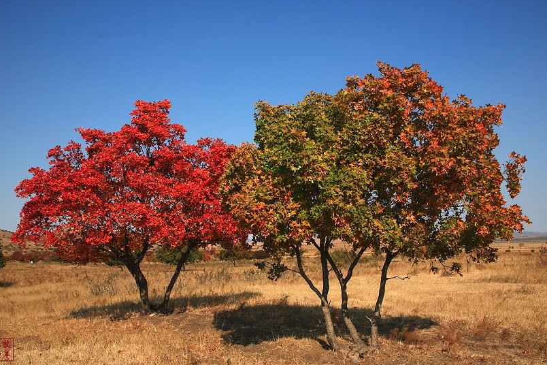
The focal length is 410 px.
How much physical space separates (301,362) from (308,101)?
28.1 ft

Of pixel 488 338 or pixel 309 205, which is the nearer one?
pixel 309 205

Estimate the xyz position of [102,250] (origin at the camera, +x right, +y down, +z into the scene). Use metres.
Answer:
(-8.48, 3.35, 20.14)

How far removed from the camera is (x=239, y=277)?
125 feet

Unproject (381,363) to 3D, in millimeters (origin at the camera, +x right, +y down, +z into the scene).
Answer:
(3397, 5715, 12972)

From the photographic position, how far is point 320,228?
1267cm

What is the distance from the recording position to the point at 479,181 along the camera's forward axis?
12.3m

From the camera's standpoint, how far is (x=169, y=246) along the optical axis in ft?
65.7

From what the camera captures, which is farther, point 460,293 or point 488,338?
point 460,293

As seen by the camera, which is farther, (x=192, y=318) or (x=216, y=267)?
(x=216, y=267)

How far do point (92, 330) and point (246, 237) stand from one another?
314 inches

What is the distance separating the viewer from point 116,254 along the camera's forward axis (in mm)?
20636

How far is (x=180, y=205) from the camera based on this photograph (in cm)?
1925

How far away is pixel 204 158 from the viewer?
1966 cm

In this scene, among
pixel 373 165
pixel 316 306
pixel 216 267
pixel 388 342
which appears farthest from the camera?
pixel 216 267

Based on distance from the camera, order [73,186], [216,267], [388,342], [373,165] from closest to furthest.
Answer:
[373,165]
[388,342]
[73,186]
[216,267]

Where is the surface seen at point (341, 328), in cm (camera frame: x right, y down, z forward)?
(298, 637, 1792)

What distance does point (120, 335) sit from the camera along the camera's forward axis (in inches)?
662

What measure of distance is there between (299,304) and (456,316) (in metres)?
8.18

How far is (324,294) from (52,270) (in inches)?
2061

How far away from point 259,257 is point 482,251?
201 ft

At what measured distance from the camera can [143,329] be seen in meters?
18.3

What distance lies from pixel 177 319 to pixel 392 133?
46.9 feet
